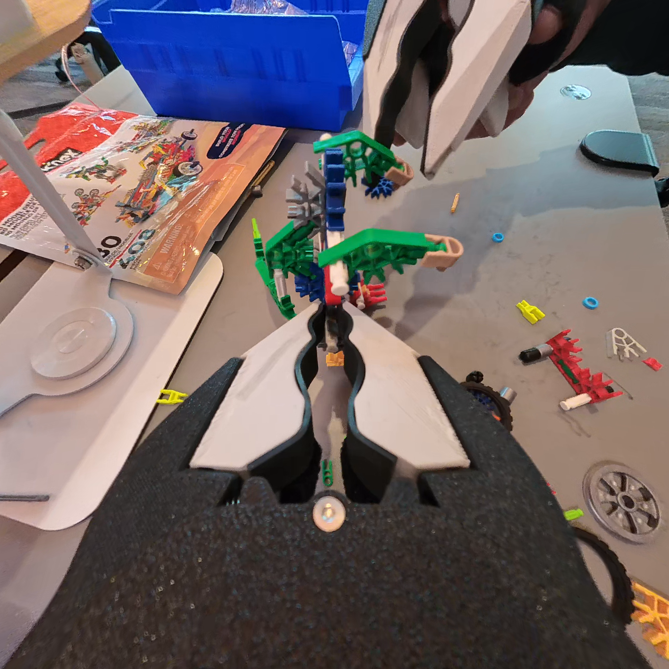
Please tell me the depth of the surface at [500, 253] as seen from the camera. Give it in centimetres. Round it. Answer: Approximately 25 cm
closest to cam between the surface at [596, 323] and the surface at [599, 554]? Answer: The surface at [599, 554]
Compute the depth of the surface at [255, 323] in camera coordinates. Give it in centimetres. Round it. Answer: Approximately 23 cm
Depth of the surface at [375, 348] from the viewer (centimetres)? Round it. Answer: Approximately 10 cm
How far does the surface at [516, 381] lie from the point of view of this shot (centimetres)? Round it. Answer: Approximately 20 cm
